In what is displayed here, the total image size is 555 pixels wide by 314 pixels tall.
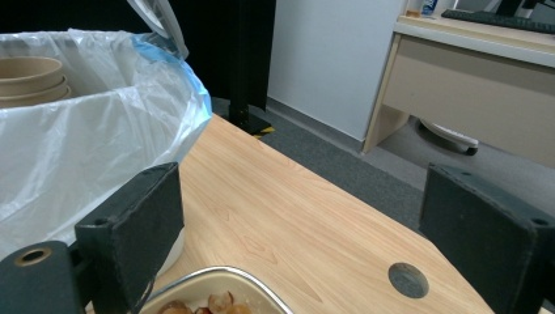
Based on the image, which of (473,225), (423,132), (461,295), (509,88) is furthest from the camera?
(423,132)

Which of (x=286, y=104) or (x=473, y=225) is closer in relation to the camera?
(x=473, y=225)

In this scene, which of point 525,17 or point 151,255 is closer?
point 151,255

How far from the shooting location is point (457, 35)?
3.623 feet

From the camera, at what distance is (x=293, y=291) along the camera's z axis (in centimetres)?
34.0

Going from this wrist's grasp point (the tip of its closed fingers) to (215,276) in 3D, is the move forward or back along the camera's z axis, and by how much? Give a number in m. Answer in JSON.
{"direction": "forward", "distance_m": 0.101}

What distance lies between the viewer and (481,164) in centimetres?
166.1

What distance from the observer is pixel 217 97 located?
186.3 cm

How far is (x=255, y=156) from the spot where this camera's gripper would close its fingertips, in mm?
448

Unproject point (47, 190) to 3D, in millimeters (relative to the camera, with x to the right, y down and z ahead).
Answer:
(-145, 21, 179)

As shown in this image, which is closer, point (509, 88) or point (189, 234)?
point (189, 234)

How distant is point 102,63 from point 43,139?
0.545 ft

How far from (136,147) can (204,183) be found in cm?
28.0

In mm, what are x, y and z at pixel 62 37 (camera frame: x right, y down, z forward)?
(-228, -127, 300)

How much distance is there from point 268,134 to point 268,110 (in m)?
0.321

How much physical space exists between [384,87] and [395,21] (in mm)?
305

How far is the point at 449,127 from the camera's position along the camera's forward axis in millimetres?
1309

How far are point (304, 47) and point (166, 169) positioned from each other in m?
1.686

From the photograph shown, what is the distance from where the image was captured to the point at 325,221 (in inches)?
17.04

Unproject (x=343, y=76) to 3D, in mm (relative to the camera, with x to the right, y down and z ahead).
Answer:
(365, -439, 1552)

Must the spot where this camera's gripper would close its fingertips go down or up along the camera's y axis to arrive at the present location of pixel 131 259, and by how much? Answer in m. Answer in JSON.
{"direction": "down", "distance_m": 0.017}

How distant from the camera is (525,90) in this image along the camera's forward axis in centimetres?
106.4

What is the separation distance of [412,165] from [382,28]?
76.2 cm

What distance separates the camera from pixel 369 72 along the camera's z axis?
4.747ft

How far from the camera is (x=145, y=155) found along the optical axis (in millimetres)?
213

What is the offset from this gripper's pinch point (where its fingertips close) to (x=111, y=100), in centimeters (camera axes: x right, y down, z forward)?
(-12.1, -4.5, 8.0)

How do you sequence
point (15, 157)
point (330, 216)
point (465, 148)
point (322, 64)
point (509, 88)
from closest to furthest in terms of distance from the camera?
point (15, 157) → point (330, 216) → point (509, 88) → point (322, 64) → point (465, 148)
